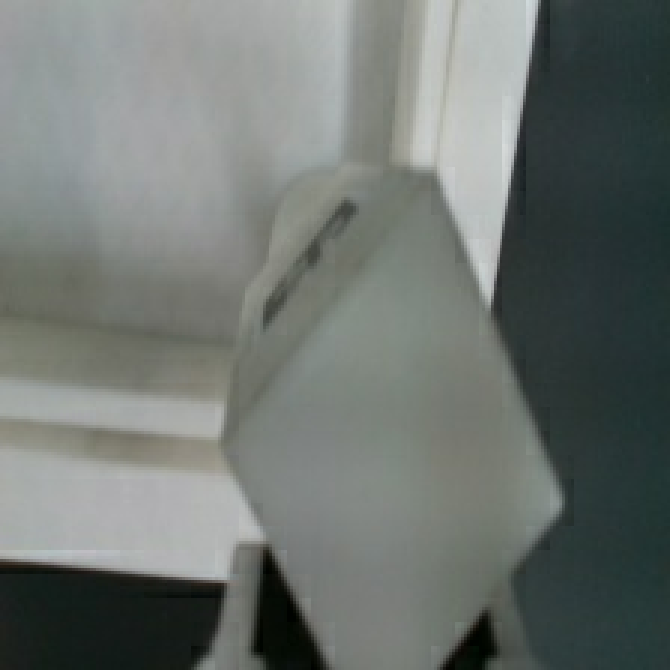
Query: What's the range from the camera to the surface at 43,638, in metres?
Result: 0.173 m
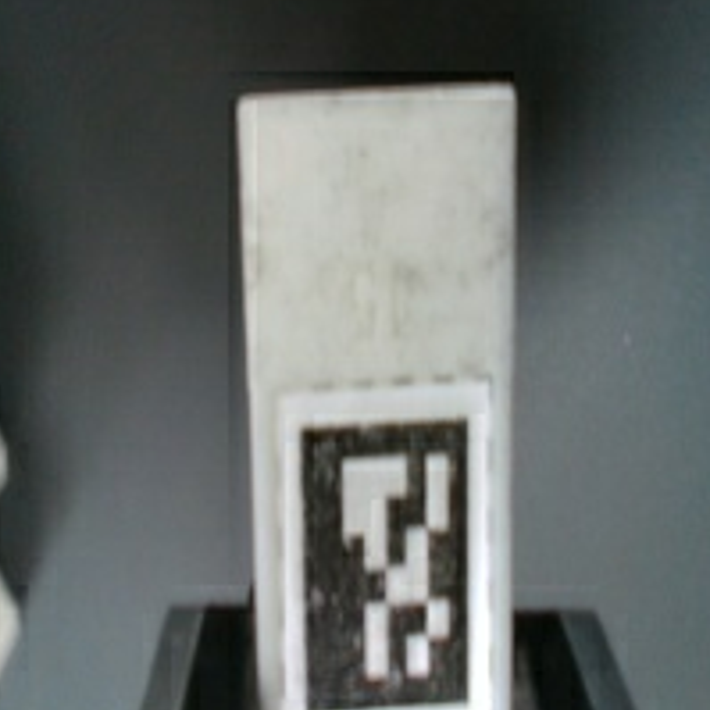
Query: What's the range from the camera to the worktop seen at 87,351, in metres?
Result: 0.118 m
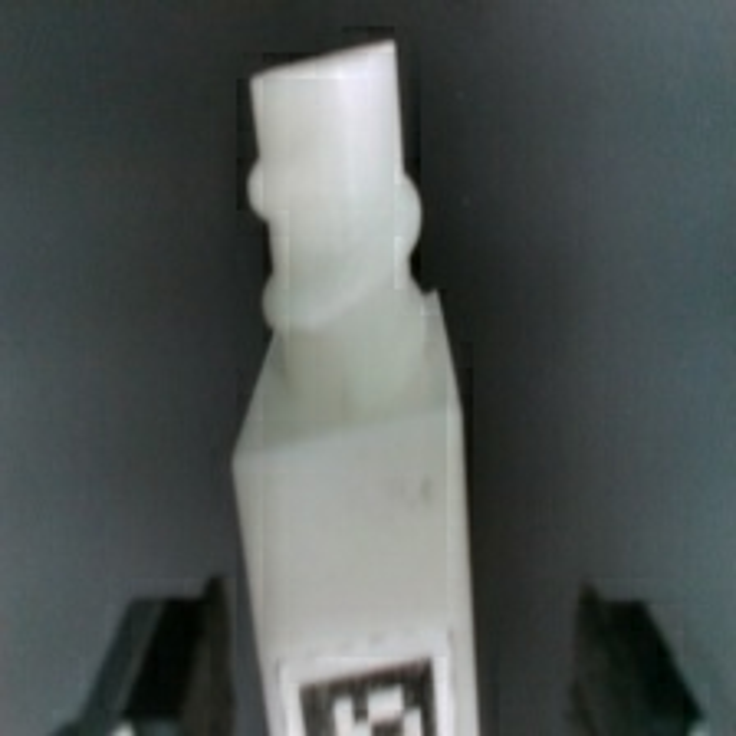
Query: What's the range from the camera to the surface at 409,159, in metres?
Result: 0.092 m
